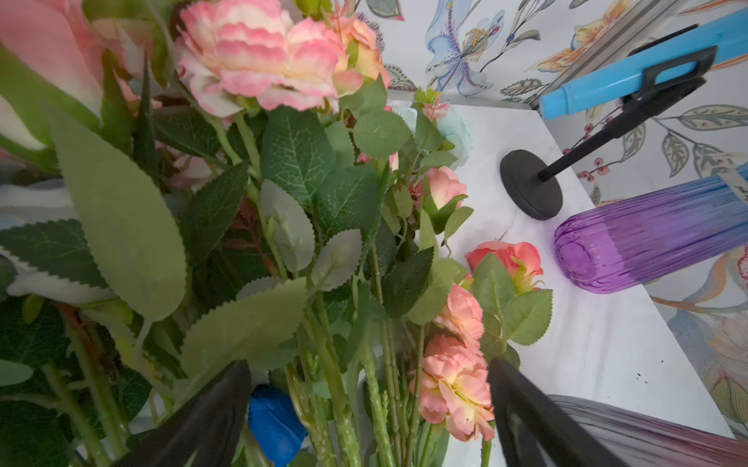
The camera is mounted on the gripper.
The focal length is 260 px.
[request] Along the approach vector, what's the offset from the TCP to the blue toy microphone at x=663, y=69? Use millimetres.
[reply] Roughly 205mm.
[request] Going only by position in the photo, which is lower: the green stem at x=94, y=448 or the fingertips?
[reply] The green stem at x=94, y=448.
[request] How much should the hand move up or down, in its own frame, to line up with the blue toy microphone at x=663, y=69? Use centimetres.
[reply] Up by 10.1cm.
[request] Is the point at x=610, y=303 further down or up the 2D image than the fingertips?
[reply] Up.
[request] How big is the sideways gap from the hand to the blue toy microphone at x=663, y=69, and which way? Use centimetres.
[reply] Right by 26.1cm.
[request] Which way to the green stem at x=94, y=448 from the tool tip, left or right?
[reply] Left.
